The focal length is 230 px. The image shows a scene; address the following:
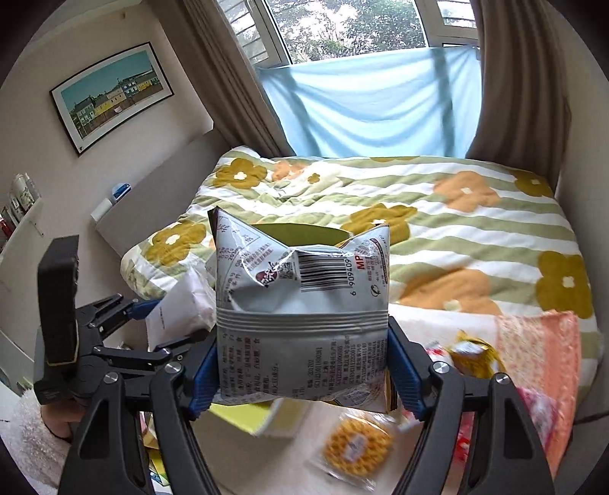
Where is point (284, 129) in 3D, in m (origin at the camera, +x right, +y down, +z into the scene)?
(-0.130, -0.836, 1.346)

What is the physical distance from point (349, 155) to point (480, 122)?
821 mm

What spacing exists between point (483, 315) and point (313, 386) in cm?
34.4

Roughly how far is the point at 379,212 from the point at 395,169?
28.7 cm

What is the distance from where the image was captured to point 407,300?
53.1 cm

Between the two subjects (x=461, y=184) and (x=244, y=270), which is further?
(x=461, y=184)

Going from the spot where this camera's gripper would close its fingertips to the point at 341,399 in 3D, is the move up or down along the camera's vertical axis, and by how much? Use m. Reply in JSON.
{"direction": "down", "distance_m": 0.031}

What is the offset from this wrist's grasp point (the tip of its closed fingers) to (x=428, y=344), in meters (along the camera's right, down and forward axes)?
(0.176, 0.086, 0.156)

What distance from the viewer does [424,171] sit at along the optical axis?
83.0 centimetres

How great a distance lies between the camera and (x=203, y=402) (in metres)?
0.069

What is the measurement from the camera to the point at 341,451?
0.690 feet

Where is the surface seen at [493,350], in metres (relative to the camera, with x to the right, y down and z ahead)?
(0.227, 0.110, 0.196)

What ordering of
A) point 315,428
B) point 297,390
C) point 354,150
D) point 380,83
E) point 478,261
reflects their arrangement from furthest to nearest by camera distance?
point 354,150, point 380,83, point 478,261, point 315,428, point 297,390

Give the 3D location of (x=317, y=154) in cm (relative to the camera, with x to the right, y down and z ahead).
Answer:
(8.4, -67.5, 140.6)

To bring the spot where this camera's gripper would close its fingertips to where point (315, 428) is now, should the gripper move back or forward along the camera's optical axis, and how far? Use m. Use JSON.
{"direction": "forward", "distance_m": 0.127}

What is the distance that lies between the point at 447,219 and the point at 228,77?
51.94 inches

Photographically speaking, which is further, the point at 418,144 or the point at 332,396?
the point at 418,144

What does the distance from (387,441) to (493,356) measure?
0.529 ft

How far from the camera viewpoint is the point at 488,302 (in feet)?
1.428

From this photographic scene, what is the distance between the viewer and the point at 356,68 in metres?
0.912

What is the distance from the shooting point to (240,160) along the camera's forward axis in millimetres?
1206

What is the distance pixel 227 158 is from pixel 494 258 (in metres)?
1.352

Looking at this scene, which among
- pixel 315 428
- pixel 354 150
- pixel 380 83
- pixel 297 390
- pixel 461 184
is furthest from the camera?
pixel 354 150

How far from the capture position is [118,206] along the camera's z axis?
2.817 ft

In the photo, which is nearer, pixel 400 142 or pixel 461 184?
pixel 461 184

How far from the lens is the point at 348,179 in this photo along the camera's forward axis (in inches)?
38.09

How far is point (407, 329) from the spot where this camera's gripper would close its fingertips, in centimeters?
25.2
